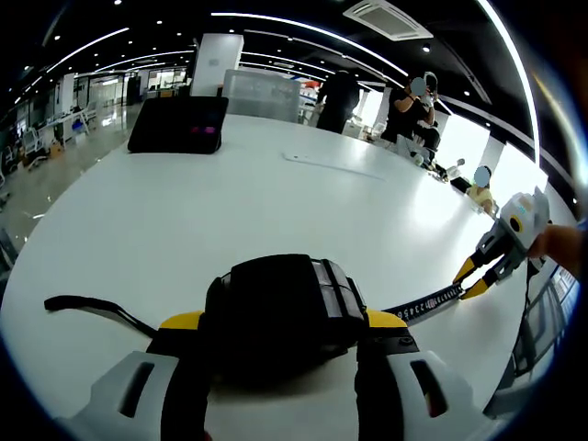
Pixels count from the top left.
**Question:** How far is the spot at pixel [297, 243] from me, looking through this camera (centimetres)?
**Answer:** Somewhere near 22.4 centimetres.

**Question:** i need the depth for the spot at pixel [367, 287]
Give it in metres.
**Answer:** Maybe 0.193 metres.

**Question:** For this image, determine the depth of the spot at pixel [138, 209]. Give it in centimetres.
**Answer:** Its depth is about 19.8 centimetres.

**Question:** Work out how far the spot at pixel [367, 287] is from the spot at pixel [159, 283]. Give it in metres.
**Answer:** roughly 0.208 metres

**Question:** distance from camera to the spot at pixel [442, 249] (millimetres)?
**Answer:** 298 millimetres or so.

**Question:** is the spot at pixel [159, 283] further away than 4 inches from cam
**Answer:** Yes

